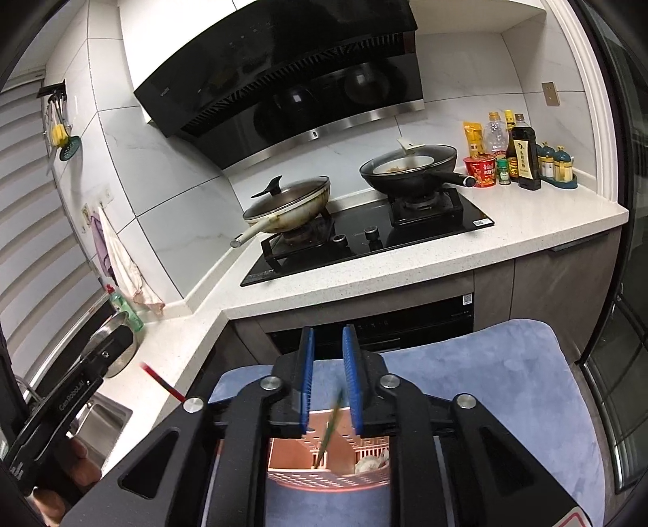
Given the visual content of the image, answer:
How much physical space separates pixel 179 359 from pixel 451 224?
0.795 m

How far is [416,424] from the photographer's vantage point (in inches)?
2.21

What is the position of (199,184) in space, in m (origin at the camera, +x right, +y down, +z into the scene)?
(-0.507, -0.353, 0.874)

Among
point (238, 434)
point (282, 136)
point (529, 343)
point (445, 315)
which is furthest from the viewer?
point (282, 136)

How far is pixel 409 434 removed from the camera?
0.173ft

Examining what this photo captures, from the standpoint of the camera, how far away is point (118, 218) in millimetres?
580

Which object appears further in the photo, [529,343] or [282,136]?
[282,136]

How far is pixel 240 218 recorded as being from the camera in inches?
44.27

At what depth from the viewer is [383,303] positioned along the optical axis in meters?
0.601

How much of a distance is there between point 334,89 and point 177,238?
74.4 cm

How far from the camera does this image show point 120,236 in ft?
2.015

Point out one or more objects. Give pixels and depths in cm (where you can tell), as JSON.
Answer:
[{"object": "pink slotted plastic utensil basket", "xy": [327, 474], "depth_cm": 17.7}, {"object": "soft blue-grey cloth", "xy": [485, 390], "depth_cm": 28.7}, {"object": "slim red-handled utensil", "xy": [162, 381]}, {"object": "thin green-handled utensil", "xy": [329, 429]}]

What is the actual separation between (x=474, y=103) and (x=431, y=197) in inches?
21.64

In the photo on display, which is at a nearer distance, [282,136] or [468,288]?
[468,288]

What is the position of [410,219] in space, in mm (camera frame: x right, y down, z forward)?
(252, -158, 708)

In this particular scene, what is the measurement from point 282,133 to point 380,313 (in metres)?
0.749

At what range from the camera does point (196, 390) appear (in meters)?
0.508

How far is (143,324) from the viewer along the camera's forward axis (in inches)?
32.07
